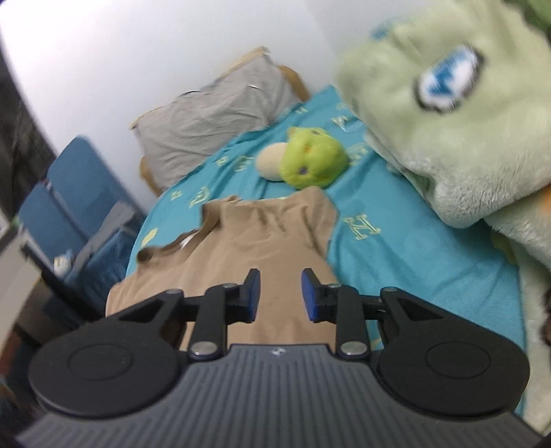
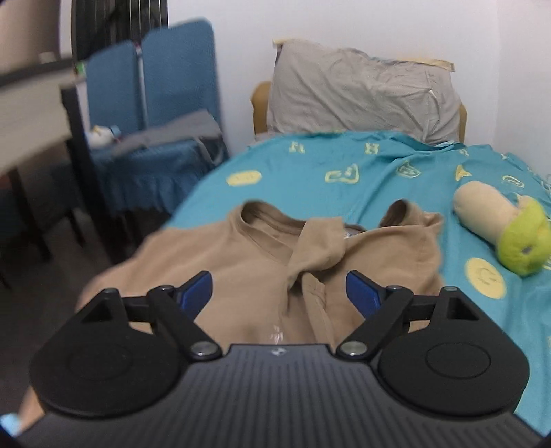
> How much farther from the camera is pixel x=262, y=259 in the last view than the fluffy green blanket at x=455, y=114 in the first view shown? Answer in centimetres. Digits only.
13.3
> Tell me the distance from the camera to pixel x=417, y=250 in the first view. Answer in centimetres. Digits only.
23.5
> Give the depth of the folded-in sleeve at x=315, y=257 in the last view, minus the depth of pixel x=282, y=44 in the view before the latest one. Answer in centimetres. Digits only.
-87.0
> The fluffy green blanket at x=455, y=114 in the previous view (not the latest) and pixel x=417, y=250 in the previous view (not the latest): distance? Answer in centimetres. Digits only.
14.6
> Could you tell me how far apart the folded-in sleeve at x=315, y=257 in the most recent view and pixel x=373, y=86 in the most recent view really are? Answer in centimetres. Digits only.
72.9
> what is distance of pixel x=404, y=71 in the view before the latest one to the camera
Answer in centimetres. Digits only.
17.7
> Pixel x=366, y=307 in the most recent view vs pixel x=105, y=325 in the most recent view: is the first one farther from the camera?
Yes.
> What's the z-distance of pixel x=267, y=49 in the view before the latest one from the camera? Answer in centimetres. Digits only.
109.0
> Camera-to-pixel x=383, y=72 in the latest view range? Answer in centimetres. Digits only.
73.9
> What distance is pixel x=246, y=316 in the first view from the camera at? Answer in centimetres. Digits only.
9.3
